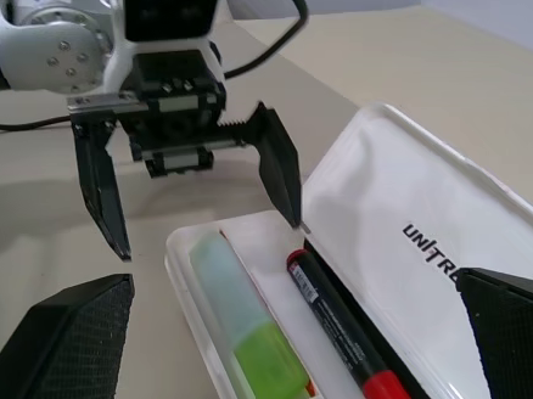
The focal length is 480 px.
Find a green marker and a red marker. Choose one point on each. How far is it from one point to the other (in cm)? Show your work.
Green marker: pixel (274, 374), depth ≈ 23.8 cm
Red marker: pixel (385, 393), depth ≈ 22.5 cm
Offset across the image ≈ 5.2 cm
Depth offset = 23.8 - 22.5 = 1.3 cm
Straight-line distance = √(offset across the image² + depth offset²) = √(5.2² + 1.3²) = 5.4 cm
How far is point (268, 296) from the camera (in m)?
0.29
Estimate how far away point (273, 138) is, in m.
0.26
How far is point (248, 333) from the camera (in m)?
0.26
